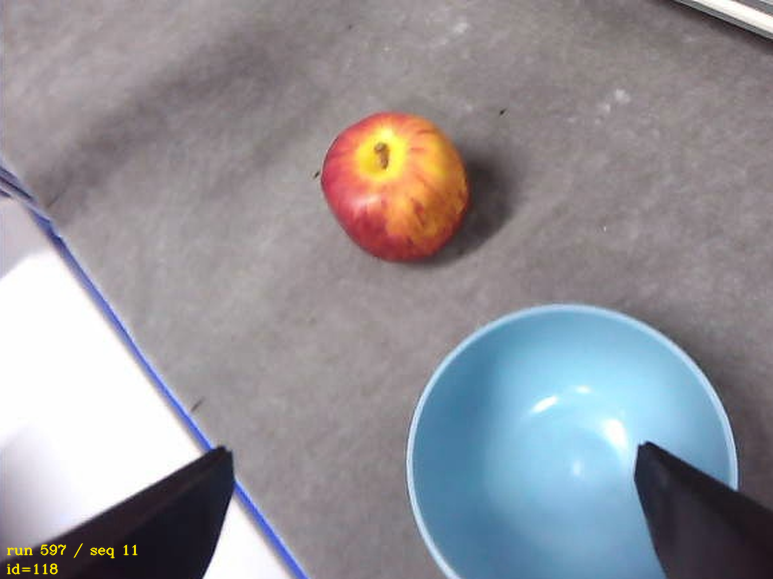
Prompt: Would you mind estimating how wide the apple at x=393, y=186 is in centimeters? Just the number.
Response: 6.9

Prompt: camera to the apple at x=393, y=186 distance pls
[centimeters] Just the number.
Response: 29.6

